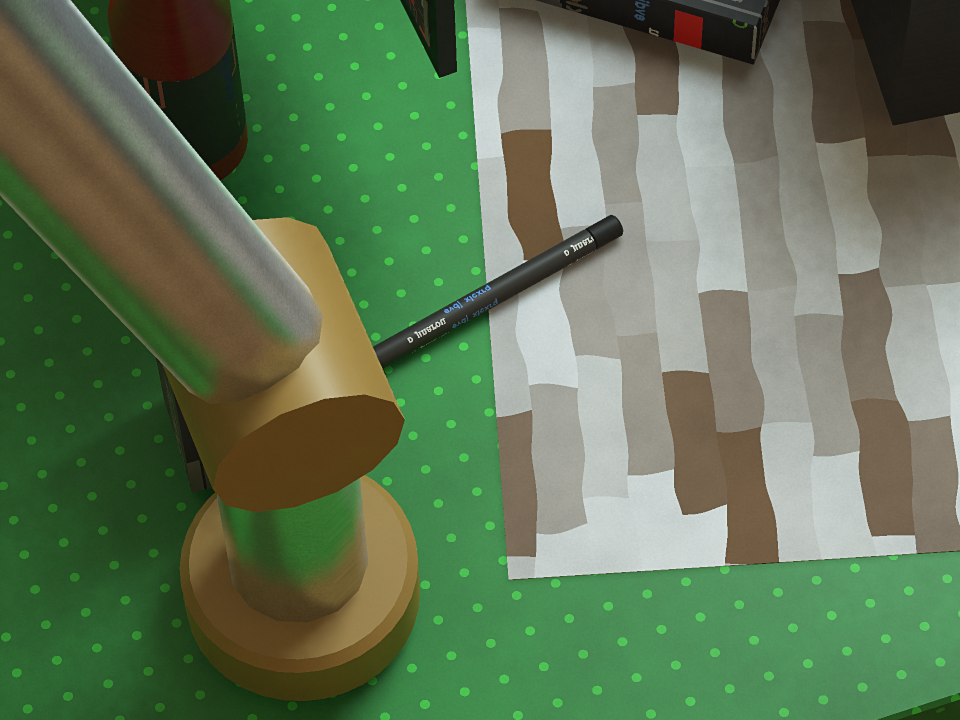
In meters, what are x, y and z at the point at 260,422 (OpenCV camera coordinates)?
(-0.076, 0.022, 1.253)

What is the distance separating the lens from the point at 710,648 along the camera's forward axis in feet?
4.770

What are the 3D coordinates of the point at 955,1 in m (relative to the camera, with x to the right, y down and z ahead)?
(0.197, -0.149, 1.500)

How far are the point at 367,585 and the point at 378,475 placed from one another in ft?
0.249

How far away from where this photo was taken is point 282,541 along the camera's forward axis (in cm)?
136.3

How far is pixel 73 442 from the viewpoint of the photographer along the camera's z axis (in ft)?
4.938

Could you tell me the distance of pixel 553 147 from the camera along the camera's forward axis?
157.2 centimetres

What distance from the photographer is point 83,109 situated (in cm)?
108.3

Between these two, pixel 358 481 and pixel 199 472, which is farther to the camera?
pixel 199 472

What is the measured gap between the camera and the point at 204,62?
1.489 metres

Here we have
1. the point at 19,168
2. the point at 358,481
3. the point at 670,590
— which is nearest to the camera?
the point at 19,168

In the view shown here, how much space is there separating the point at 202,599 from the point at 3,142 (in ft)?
1.281

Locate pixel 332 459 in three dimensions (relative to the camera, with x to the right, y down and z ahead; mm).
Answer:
(-53, 36, 1292)

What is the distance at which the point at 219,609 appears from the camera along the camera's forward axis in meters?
1.427

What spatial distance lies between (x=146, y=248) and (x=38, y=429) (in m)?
0.372

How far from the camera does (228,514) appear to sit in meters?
1.366

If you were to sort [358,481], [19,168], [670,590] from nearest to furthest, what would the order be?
1. [19,168]
2. [358,481]
3. [670,590]

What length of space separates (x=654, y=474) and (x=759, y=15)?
0.711 feet

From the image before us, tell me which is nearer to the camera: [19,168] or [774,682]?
[19,168]

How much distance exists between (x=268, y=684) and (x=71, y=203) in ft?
1.197

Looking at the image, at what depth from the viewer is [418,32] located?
1.482m

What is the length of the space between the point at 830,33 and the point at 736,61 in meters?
0.044
